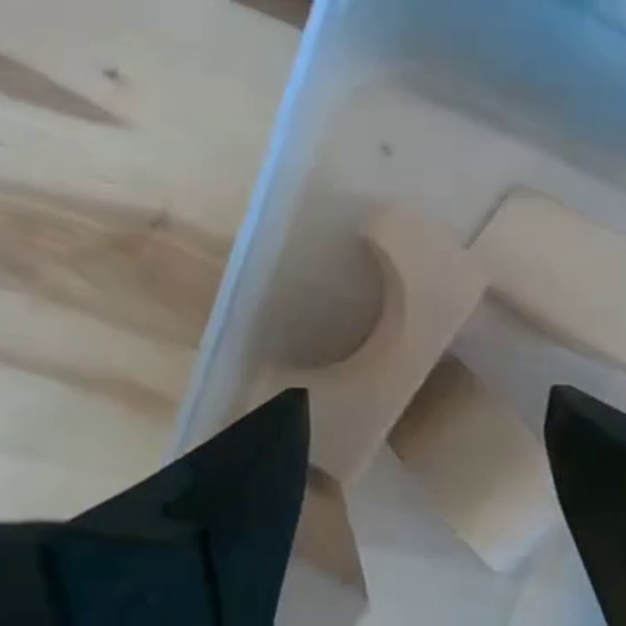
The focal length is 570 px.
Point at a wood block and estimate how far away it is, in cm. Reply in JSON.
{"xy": [470, 452], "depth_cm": 14.7}
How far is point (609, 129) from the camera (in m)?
0.160
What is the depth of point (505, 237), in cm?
15.6
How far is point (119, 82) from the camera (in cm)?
14.1
